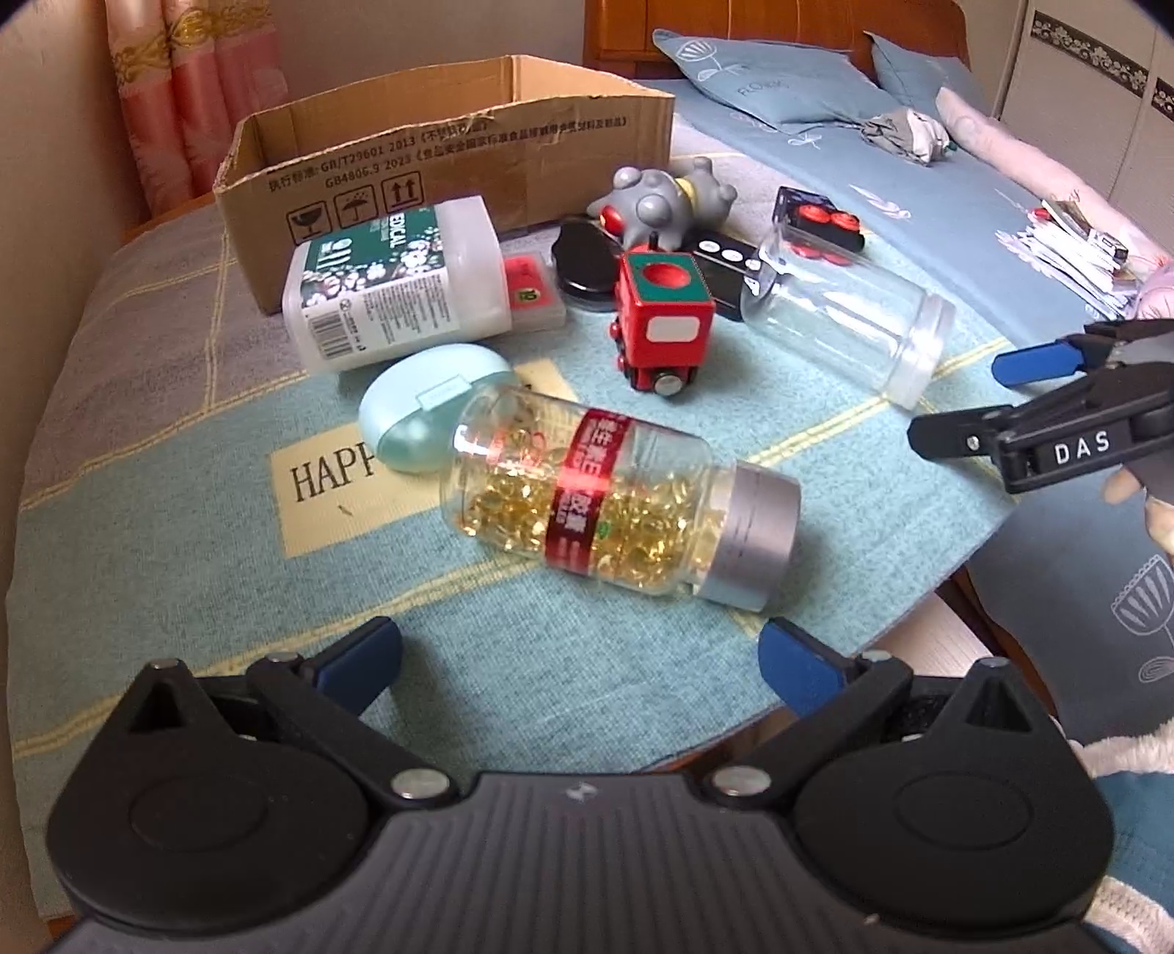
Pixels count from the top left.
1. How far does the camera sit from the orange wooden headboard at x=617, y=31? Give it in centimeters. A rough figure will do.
90 centimeters or so.
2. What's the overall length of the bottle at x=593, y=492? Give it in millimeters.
I'd say 93 millimeters.
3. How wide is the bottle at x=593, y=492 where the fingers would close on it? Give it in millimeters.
44 millimeters or so.
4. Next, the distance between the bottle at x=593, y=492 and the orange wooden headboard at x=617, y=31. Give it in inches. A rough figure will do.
Straight line: 51 inches.
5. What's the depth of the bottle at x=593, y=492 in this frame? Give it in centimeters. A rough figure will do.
About 14 centimeters from the camera.
